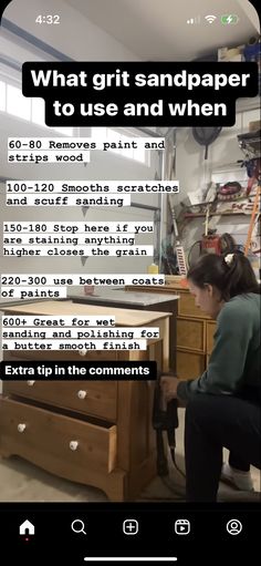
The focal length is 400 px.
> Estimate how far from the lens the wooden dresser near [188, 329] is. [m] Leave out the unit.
2.08
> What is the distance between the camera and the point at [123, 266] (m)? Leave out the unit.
1.91
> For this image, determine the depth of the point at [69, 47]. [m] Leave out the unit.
1.86
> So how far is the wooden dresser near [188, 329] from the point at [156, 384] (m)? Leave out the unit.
0.33
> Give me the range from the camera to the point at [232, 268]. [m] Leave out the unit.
1.92
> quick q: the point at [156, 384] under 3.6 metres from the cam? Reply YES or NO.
YES
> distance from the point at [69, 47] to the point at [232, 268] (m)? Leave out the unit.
1.29
